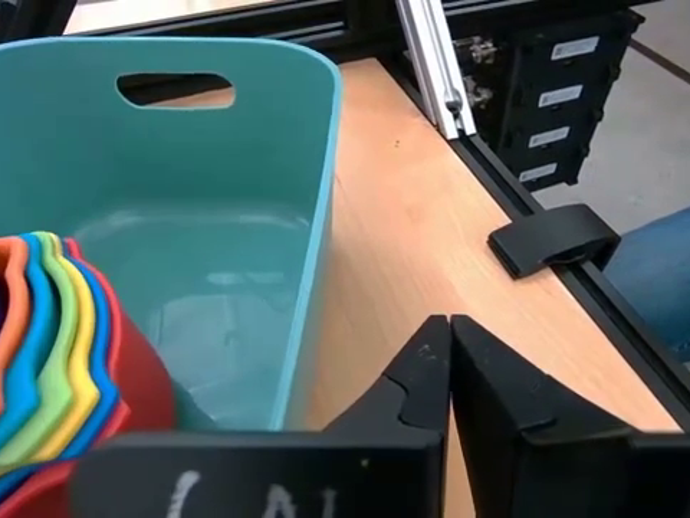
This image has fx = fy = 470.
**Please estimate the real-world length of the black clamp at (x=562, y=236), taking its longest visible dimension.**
0.059 m

